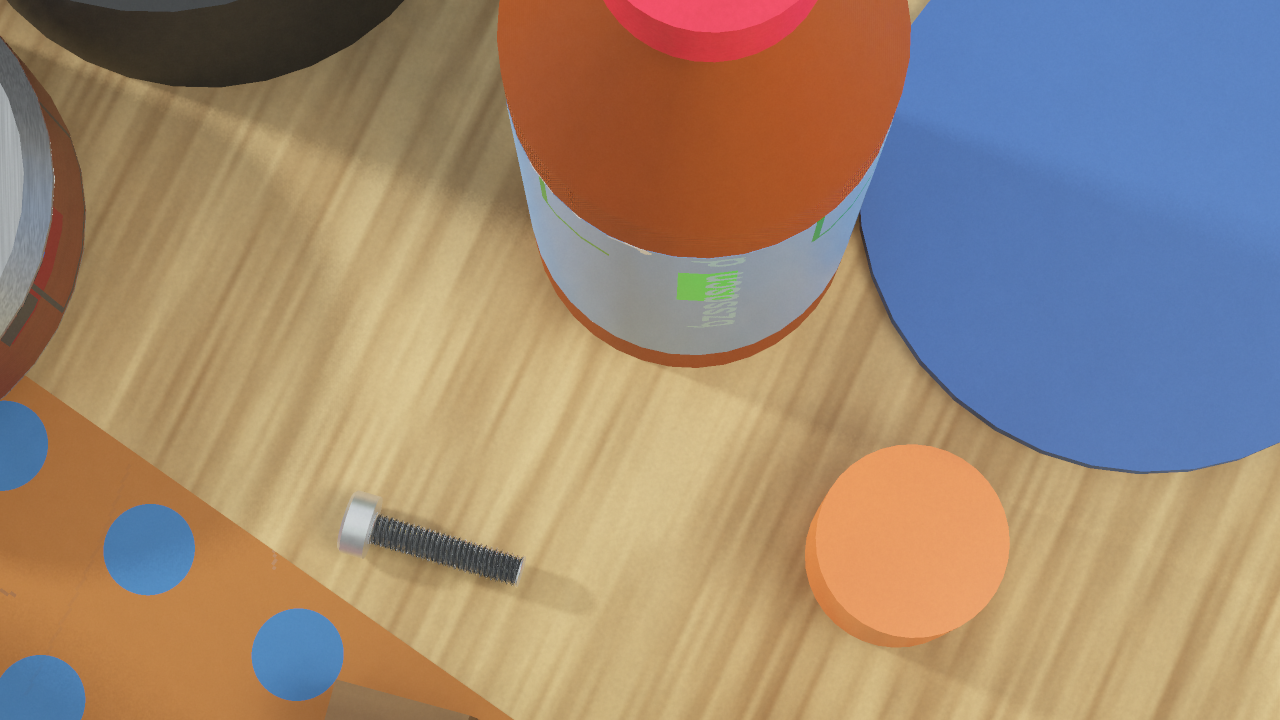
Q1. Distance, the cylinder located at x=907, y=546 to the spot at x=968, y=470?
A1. about 0.016 meters

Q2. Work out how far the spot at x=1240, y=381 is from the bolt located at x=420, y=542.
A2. about 0.148 meters

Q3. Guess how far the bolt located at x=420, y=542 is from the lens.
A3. about 0.463 meters

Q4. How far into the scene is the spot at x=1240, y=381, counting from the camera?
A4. about 0.471 meters

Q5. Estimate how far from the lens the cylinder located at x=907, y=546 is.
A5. about 0.439 meters

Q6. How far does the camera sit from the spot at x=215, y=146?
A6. about 0.483 meters

